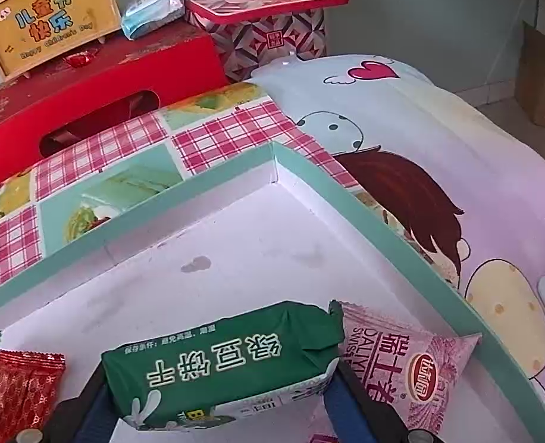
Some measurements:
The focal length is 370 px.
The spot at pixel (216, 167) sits 218 millimeters from the camera.
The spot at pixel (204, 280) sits 195 millimeters from the camera.
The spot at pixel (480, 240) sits 191 millimeters from the camera.
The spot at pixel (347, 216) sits 193 millimeters from the camera.
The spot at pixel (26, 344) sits 175 millimeters from the camera.
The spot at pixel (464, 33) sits 904 millimeters from the camera.
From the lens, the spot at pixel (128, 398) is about 88 millimeters away.
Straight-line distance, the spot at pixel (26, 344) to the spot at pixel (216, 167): 160 millimeters.
